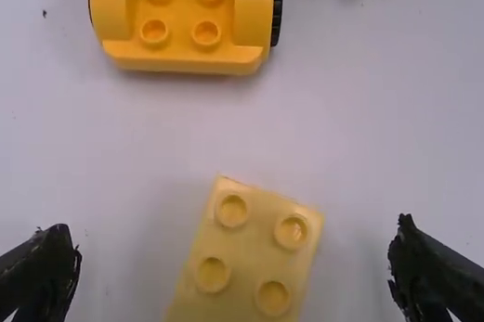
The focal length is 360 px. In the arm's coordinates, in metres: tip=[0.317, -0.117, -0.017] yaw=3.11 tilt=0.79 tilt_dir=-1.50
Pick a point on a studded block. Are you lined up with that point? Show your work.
Studded block: pixel (253, 256)
Where the gripper would land, going straight down: (230, 247)
Gap right in the picture ≈ 0.006 m
Gap up in the picture ≈ -0.003 m
Picture right, in the arm's axes = (cos(yaw), sin(yaw)) = (cos(3.11), sin(3.11)) = (-1.000, 0.032)
Picture up, in the arm's axes = (-sin(yaw), cos(yaw)) = (-0.032, -1.000)
Move = gap right · picture right + gap up · picture up = 0.006 · (-1.000, 0.032) + (-0.003) · (-0.032, -1.000) = (-0.006, 0.003) m
Goal = tip + move = (0.317, -0.117) + (-0.006, 0.003) = (0.311, -0.114) m
Distance to move = √((-0.006)² + 0.003²) = 0.007 m
Lined up (within 0.02 m)? 0.007 < 0.02, so yes
